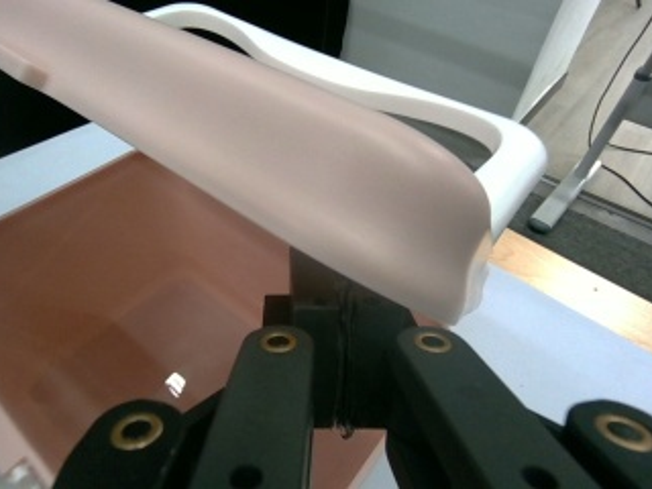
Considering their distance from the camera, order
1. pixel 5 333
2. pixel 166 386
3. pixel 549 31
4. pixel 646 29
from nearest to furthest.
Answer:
1. pixel 5 333
2. pixel 166 386
3. pixel 549 31
4. pixel 646 29

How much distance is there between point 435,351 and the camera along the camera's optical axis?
70 millimetres

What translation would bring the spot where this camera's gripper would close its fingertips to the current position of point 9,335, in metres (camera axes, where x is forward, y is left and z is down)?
(0.139, 0.191, 0.048)

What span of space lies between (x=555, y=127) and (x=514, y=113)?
368mm

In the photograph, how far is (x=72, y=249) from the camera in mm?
262

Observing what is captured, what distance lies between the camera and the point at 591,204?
154.4 cm

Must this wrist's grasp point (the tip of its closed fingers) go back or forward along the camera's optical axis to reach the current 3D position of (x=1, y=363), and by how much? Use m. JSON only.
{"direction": "forward", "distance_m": 0.136}

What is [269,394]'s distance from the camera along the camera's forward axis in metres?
0.059

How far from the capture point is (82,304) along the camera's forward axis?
29.2 cm

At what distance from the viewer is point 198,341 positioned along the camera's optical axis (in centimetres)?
32.1

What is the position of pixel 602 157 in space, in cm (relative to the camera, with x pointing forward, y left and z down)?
(174.3, -103.3, -32.6)

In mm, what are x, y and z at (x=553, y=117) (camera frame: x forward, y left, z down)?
(1924, -944, -533)

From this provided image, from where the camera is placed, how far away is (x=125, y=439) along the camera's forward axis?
5.2 centimetres

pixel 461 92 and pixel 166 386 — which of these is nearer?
pixel 166 386

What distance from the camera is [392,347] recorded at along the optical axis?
74mm

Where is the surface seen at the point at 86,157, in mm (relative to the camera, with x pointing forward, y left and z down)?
(461, 261, -94)

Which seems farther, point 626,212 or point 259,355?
point 626,212

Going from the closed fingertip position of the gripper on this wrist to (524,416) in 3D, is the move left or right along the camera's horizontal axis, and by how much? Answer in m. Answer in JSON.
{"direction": "right", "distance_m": 0.025}

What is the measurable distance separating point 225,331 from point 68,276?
11.6 centimetres

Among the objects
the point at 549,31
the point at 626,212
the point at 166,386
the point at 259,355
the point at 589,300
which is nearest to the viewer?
the point at 259,355

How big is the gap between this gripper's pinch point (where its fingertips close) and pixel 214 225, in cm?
21.4

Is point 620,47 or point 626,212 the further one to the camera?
point 620,47

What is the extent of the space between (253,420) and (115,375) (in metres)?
0.286

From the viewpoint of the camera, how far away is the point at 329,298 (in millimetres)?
83

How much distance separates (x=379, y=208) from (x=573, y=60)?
2734 millimetres

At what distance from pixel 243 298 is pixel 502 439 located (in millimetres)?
300

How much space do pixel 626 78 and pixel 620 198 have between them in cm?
86.6
